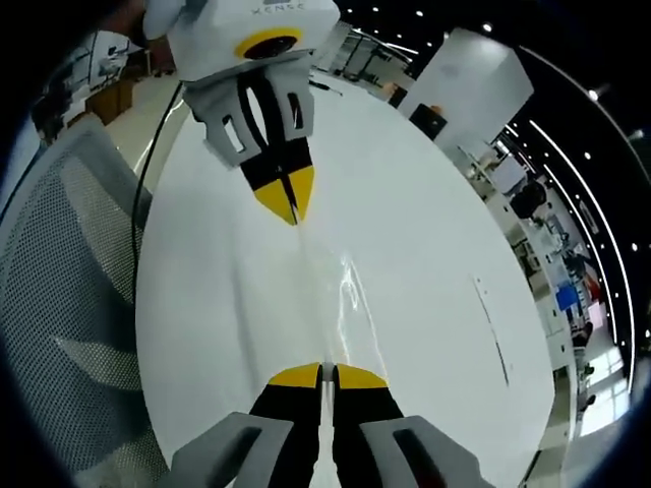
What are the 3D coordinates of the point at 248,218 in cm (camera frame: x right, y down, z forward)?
(-9.7, -5.1, 25.3)

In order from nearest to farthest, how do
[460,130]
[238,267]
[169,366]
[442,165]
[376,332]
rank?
[169,366]
[238,267]
[376,332]
[442,165]
[460,130]

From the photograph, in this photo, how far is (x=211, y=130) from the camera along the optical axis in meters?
0.100

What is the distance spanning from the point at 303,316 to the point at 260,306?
0.151 feet

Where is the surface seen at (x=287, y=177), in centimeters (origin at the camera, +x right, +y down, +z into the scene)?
(-2.8, -5.9, 14.5)

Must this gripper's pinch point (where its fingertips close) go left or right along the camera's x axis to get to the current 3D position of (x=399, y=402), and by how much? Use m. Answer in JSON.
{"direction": "right", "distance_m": 0.076}

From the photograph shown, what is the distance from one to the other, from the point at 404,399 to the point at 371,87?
18.497 feet

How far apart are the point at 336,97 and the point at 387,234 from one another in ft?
2.554

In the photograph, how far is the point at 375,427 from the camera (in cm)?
5.0

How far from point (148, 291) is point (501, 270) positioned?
0.834 metres

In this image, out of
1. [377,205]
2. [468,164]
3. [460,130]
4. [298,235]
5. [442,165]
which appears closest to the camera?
[298,235]

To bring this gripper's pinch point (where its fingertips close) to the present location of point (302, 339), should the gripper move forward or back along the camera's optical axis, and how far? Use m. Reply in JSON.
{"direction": "forward", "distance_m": 0.078}

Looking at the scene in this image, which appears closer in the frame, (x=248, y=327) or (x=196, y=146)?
(x=248, y=327)

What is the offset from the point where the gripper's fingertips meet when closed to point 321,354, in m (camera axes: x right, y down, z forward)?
(-0.016, 0.042, 0.078)

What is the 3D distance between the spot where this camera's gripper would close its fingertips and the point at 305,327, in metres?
0.093

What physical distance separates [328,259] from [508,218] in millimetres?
2224

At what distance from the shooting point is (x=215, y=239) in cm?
21.9

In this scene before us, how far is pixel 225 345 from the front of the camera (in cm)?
17.2

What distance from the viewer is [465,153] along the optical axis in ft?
5.930

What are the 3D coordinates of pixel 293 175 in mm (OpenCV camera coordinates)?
(-24, -60, 145)

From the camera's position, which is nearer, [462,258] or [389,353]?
[389,353]

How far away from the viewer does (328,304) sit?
238mm

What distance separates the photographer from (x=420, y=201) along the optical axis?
47.4cm

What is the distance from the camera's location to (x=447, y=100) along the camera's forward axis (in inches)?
64.06

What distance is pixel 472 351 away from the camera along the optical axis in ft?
0.969

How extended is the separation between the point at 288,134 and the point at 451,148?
2.583 meters

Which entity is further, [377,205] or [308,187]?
[377,205]
